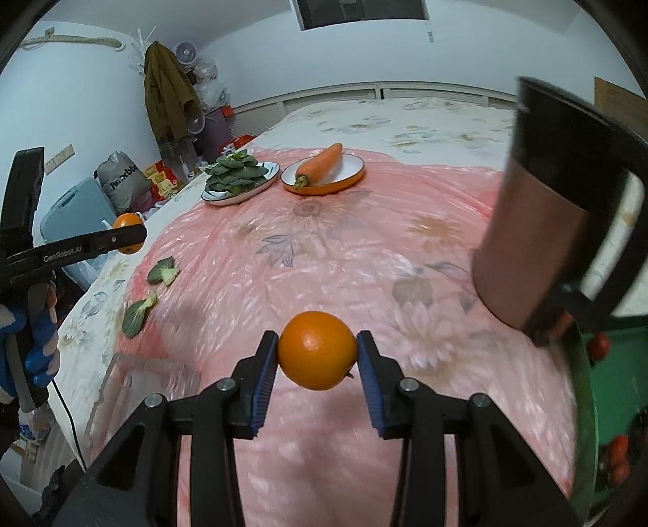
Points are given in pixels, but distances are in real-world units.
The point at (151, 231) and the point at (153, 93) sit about 144.0 centimetres from each other.
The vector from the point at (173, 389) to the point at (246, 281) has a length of 16.2 centimetres.
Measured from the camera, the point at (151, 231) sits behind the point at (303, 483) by 38.0 centimetres.
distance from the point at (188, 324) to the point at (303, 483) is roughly 22.5 centimetres
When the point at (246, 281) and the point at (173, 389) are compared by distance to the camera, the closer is the point at (173, 389).
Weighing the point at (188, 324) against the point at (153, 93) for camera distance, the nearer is the point at (188, 324).
